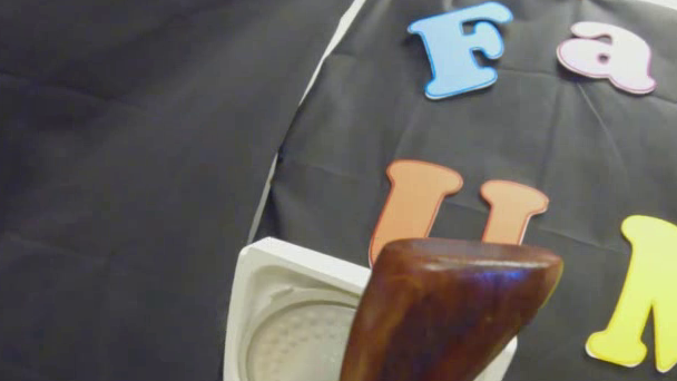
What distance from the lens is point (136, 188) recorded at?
717mm

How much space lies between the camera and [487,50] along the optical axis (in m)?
0.718

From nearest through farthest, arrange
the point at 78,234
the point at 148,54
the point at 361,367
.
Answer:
the point at 361,367, the point at 78,234, the point at 148,54

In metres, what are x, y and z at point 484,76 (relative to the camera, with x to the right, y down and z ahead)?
(0.302, -0.294, 0.695)

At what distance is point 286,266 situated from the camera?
277 mm

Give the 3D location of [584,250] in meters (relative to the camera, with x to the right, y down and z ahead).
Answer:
(0.412, 0.097, 0.491)

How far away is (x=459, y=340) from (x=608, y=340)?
586mm

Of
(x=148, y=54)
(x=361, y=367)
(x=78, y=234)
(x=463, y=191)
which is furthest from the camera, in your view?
(x=148, y=54)

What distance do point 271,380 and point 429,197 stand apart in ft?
1.510

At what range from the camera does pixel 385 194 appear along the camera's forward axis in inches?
27.07

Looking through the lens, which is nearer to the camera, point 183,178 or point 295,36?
point 183,178

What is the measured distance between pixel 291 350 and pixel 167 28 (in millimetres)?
1047

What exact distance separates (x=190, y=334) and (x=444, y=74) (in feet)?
2.851

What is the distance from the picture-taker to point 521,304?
55 mm

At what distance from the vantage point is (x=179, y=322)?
2.286ft

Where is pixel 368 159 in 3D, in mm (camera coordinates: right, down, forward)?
(59, -73, 734)

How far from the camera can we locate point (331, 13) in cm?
85.9

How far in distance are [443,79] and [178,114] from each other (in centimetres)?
59.8

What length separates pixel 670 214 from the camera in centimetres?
43.3

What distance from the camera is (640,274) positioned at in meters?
0.425

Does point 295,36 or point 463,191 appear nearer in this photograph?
point 463,191

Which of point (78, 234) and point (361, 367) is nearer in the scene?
point (361, 367)

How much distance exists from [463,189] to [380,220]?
0.556 ft
